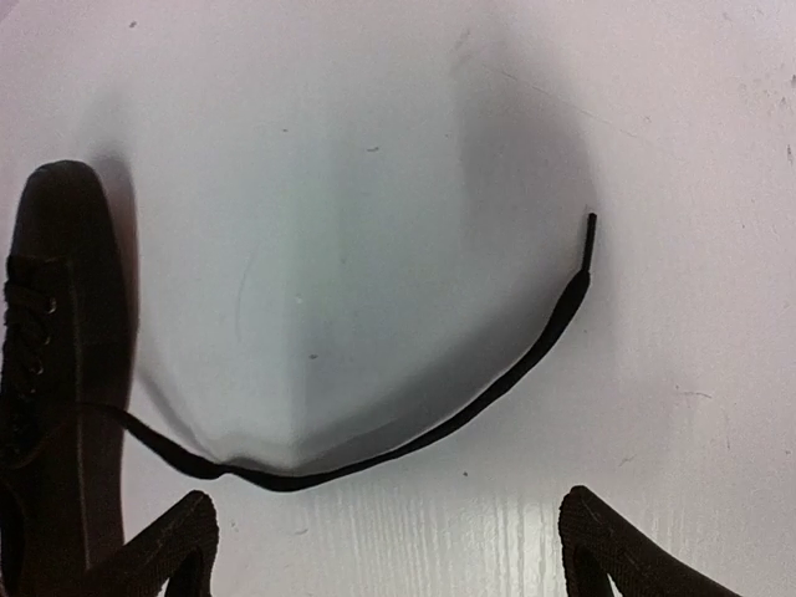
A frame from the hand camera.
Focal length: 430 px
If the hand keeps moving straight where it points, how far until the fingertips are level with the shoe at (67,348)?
7.0cm

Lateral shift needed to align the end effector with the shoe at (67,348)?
left: 14.9cm

